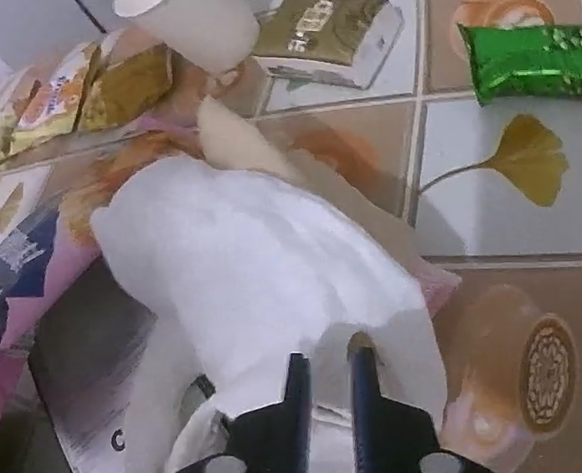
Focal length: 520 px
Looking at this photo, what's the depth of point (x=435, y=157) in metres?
approx. 0.235 metres
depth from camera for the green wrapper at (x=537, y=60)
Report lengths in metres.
approx. 0.212 metres
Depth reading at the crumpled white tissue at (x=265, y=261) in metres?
approx. 0.156 metres
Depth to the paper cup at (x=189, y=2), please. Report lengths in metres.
approx. 0.287 metres
